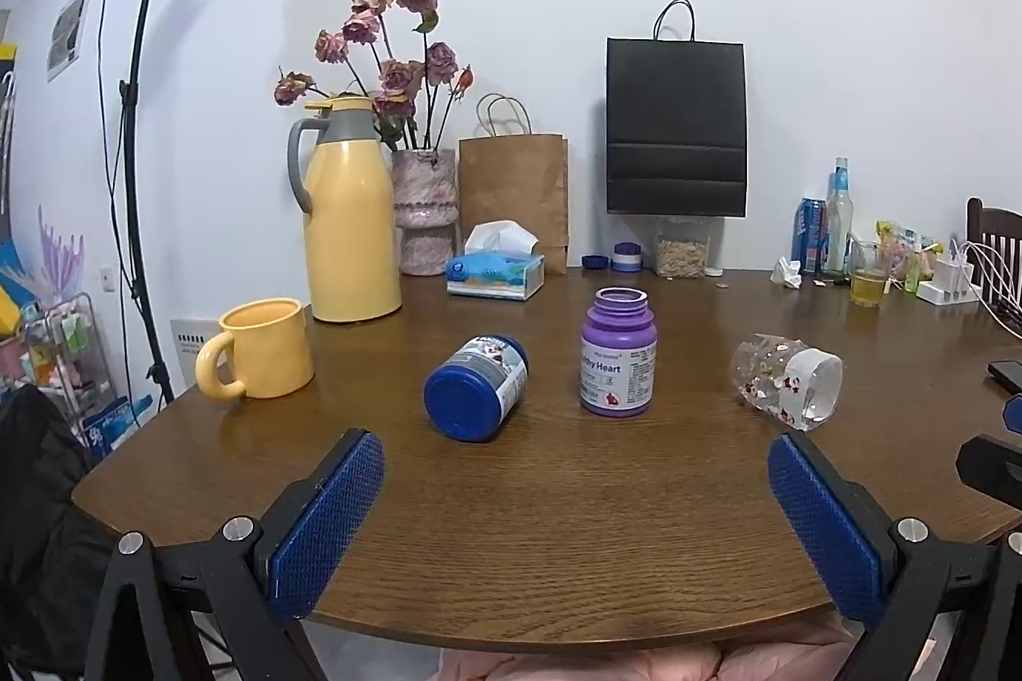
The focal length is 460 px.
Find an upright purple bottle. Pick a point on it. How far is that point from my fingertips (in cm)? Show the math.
Where the fingertips would meet: at (573, 419), depth ~ 13.1 cm
Upright purple bottle: at (619, 350), depth ~ 35.8 cm
Ahead = object depth - fingertip depth = 35.8 - 13.1 = 22.7 cm
Right of the fingertips ~ 3.6 cm
Down from the fingertips ~ 0.5 cm
Distance = sqrt(ahead**2 + right**2 + down**2) = sqrt(22.7**2 + 3.6**2 + 0.5**2) = 23.0 cm
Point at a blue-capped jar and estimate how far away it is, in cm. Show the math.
Pixel: (476, 386)
Edge pixels: (443, 361), (512, 411)
Apparent size = sqrt((512 - 443)**2 + (411 - 361)**2) = 85 px
Real size ~ 6.3 cm
Distance from the camera = focal length * real size / apparent size = 460 * 6.3 / 85 = 34.1 cm
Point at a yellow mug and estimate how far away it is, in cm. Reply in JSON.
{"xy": [258, 349], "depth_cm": 35.2}
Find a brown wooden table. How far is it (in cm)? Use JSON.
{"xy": [578, 517], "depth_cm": 26.0}
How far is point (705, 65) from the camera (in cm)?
71.0
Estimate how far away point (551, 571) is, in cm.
21.7
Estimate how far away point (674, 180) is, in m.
0.770
